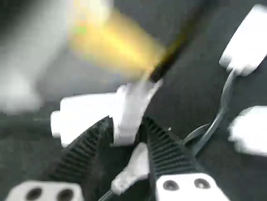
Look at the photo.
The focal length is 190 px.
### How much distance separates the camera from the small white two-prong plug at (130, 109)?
Approximately 10.7 cm.

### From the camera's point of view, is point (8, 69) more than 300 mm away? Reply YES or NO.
NO

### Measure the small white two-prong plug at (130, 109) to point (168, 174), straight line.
3.9 cm

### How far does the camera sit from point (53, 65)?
About 15.5 cm from the camera.

